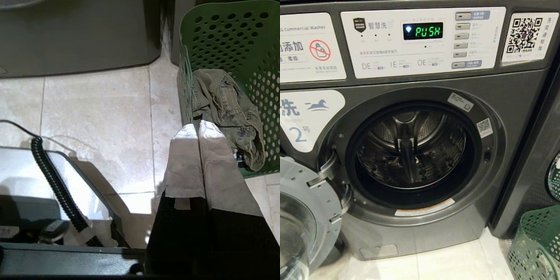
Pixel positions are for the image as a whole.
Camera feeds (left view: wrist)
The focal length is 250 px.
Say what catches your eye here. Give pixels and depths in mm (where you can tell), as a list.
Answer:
- basket (276, 51): 598 mm
- coiled black cable (55, 182)
- laundry (228, 111): 683 mm
- pale tiled floor (94, 117): 832 mm

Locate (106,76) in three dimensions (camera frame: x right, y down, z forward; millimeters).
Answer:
(-110, -214, 871)

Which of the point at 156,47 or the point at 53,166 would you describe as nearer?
the point at 53,166

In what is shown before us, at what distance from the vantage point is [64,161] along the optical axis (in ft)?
1.78

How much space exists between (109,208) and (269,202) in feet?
1.64

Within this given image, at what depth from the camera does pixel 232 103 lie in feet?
2.19

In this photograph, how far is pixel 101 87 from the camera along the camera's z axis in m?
0.86

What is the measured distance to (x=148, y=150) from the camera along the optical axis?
78.5cm

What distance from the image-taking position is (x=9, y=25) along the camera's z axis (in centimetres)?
64.9

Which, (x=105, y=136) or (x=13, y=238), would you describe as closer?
(x=13, y=238)

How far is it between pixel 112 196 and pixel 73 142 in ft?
0.69

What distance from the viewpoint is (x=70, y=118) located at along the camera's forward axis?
83.7 cm

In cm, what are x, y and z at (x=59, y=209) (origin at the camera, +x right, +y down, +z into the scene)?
(-15.5, 13.7, 51.7)

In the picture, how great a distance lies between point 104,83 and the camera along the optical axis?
865 mm

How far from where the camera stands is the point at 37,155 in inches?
20.57

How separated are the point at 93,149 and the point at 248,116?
48.5 cm

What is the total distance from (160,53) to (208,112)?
0.991 ft
